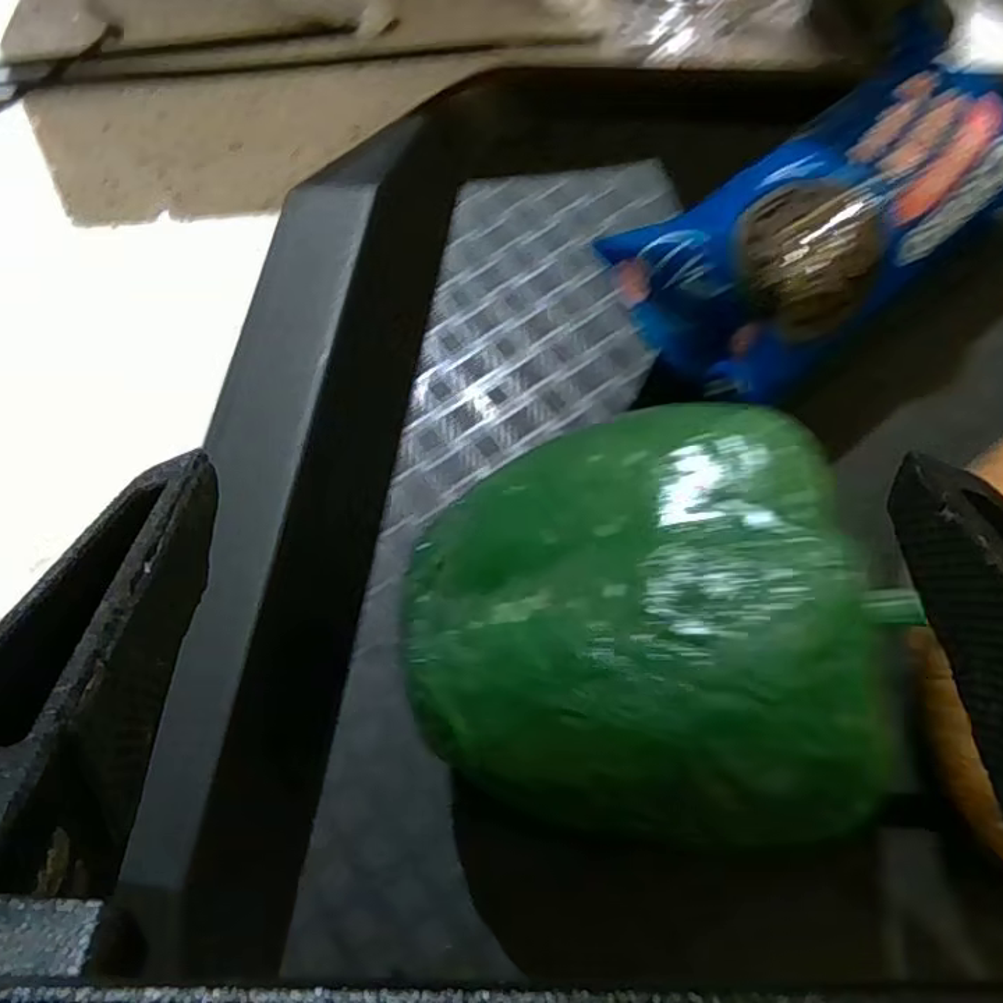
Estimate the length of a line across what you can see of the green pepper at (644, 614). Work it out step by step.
True size ≈ 7.8 cm
Edge pixels: (409, 580), (877, 649)
Size in the image = √((877 − 409)² + (649 − 580)²) = 473 px
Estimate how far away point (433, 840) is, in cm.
18.6
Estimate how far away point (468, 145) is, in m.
0.276
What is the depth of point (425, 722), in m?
0.154
